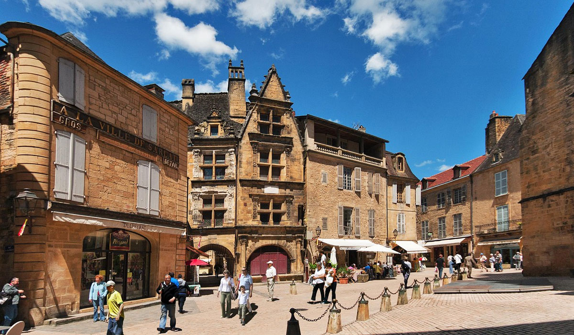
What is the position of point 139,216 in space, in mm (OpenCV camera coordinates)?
(-4632, 1529, 14258)

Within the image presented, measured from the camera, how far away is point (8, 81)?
11234 mm

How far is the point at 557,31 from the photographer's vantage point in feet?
60.2

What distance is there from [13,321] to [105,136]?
17.7ft

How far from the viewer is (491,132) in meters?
36.0

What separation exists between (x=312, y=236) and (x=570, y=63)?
48.1ft

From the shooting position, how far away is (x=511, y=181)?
30344 mm

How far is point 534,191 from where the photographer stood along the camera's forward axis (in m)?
19.2

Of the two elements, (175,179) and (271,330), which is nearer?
(271,330)

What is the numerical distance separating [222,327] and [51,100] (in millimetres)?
7012

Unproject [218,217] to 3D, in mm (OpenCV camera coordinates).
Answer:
(-3726, 2758, 24750)

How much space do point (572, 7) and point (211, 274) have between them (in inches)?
1047

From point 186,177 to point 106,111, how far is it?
17.0 feet

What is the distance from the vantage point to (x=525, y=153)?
19.9 meters

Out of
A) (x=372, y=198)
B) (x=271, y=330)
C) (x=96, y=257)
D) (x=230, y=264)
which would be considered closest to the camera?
(x=271, y=330)

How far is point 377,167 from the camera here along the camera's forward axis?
3028 cm

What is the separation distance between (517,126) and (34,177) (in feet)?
103

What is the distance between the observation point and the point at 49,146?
11094 millimetres

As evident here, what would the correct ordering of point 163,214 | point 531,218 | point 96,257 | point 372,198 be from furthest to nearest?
point 372,198, point 531,218, point 163,214, point 96,257

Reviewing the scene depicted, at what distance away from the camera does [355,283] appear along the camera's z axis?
22469mm

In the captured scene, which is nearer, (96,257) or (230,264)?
(96,257)

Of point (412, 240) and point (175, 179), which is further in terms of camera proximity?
point (412, 240)

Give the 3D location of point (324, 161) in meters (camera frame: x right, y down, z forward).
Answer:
(2.21, -0.39, 27.03)
